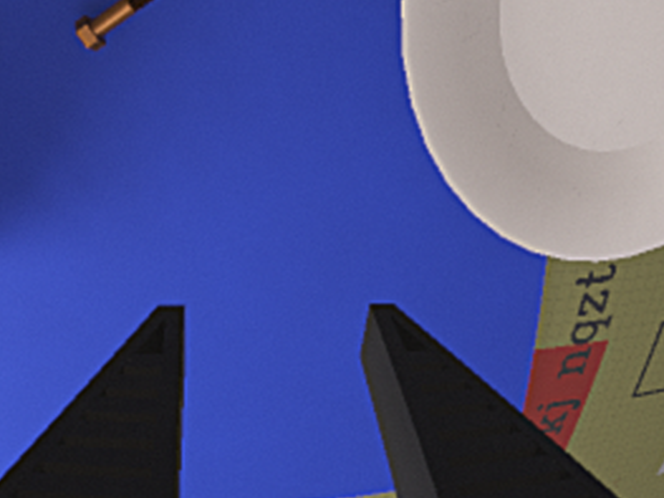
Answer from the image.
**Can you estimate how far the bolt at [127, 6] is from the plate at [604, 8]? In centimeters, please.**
~19.5 cm

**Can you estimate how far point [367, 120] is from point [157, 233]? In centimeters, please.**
~10.3 cm

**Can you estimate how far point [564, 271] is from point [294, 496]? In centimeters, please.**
~20.9 cm

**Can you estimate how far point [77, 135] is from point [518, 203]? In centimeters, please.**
~18.9 cm

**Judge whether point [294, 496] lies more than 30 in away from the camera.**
No

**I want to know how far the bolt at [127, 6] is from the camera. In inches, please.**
~8.0 in

